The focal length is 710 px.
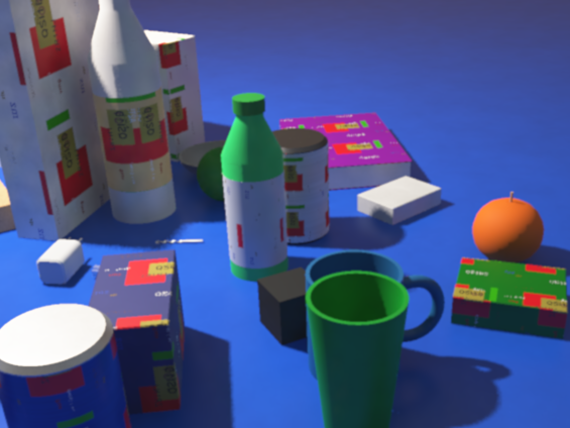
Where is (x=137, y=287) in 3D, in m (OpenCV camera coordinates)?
(-0.113, 0.056, 0.543)

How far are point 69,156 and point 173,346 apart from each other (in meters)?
0.37

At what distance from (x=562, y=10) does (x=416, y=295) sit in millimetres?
1632

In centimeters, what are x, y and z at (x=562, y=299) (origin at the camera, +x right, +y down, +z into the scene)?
(23.3, 7.2, 59.3)

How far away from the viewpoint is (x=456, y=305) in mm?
606

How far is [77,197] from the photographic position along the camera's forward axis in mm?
828

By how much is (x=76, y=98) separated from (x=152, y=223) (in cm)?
16.6

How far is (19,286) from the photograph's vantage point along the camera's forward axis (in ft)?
2.33

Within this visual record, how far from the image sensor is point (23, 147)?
757 mm

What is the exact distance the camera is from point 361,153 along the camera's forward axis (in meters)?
0.93

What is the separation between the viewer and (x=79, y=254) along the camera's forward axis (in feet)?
2.39

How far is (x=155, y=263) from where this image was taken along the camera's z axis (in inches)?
22.69

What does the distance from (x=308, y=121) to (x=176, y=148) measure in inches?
7.93

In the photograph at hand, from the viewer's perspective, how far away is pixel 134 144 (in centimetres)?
79.3
